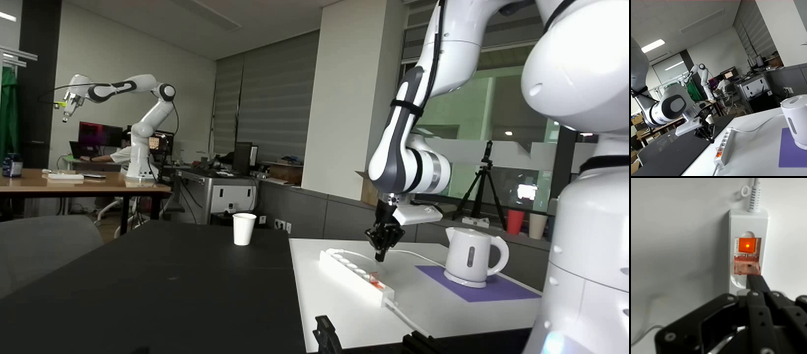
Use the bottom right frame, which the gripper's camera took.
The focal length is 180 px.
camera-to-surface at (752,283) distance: 5.8 inches
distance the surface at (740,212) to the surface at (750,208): 0.5 inches
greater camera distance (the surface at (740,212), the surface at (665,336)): The surface at (740,212)
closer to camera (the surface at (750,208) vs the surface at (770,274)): The surface at (750,208)
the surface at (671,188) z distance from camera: 9.3 inches
